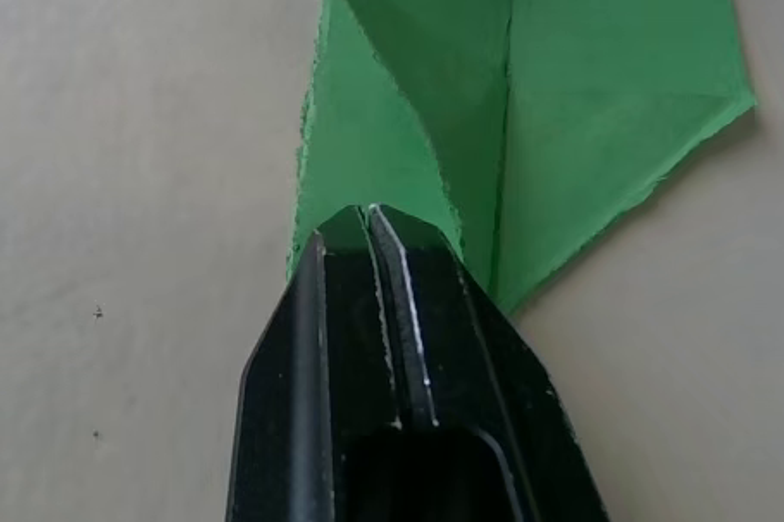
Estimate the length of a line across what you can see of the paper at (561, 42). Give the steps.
Actual size ≈ 7.0 cm
Edge pixels: (319, 42), (736, 42)
Apparent size = 736 - 319 = 417 px
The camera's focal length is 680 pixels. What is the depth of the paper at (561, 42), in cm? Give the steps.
Depth = focal length * actual size / apparent size = 680 * 7.0 / 417 = 11.4 cm
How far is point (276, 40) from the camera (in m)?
0.115
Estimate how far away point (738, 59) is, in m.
0.111
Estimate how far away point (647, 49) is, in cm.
11.3
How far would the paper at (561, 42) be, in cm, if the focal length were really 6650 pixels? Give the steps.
Depth = focal length * actual size / apparent size = 6650 * 7.0 / 417 = 111.6 cm
